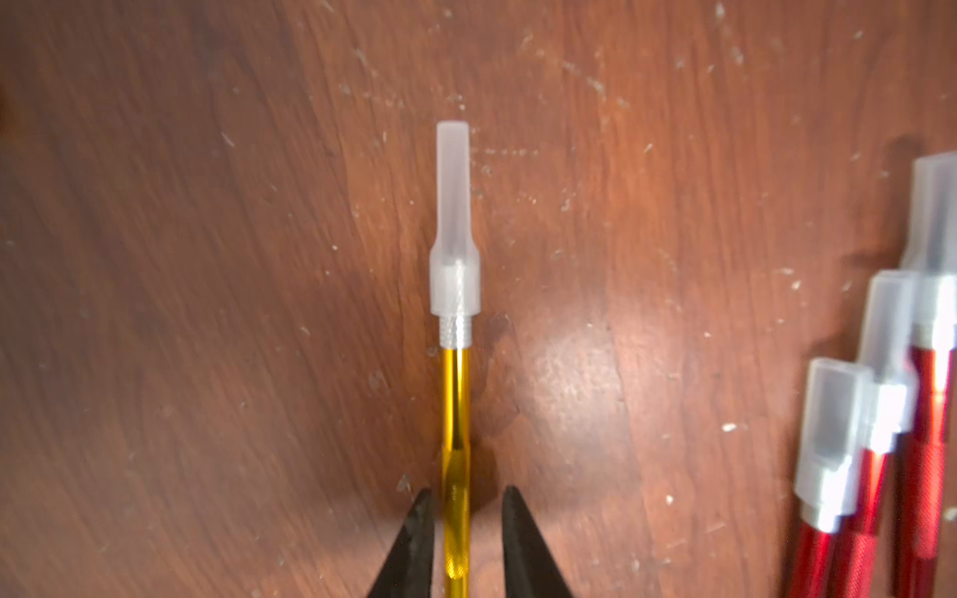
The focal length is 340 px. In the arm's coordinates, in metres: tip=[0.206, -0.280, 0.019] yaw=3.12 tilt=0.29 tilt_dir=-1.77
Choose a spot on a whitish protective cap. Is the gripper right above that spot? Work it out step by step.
Whitish protective cap: at (839, 380)
Going straight down, the gripper lands at: (470, 491)
Gap right in the picture ≈ 0.103 m
Gap up in the picture ≈ 0.030 m
Picture right, in the arm's axes = (cos(yaw), sin(yaw)) = (cos(3.12), sin(3.12)) = (-1.000, 0.022)
Picture up, in the arm's axes = (-sin(yaw), cos(yaw)) = (-0.022, -1.000)
Move = gap right × picture right + gap up × picture up = 0.103 × (-1.000, 0.022) + 0.030 × (-0.022, -1.000) = (-0.104, -0.028) m
Goal = tip + move = (0.206, -0.280) + (-0.104, -0.028) = (0.102, -0.308) m
Length of the move = √((-0.104)² + (-0.028)²) = 0.108 m
Lined up (within 0.02 m)? 0.108 ≥ 0.02, so no
